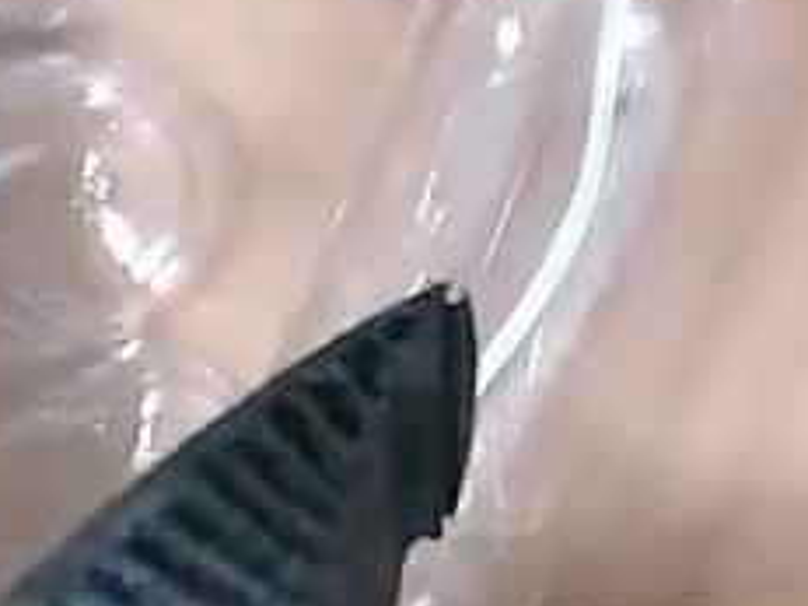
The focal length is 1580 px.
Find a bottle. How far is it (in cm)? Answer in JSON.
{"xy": [505, 187], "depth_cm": 20.9}
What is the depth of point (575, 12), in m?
0.204
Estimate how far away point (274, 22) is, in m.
0.227
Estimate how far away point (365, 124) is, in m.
0.224
